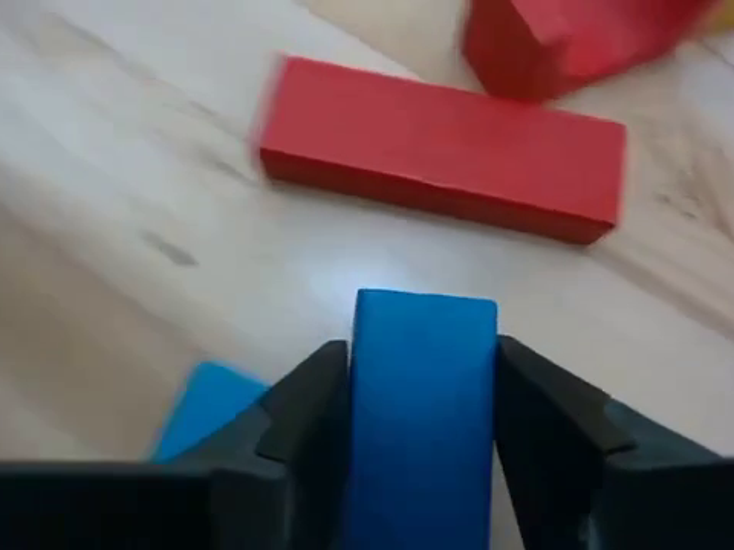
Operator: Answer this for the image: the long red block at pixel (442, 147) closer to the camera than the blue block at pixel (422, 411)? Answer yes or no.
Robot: No
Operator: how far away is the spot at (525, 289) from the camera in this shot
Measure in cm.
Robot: 12.7
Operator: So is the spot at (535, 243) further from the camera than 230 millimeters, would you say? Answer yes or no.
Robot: No
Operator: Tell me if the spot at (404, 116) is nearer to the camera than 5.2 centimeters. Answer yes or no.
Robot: No
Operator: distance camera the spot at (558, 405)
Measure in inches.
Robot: 2.9
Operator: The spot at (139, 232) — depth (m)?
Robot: 0.129
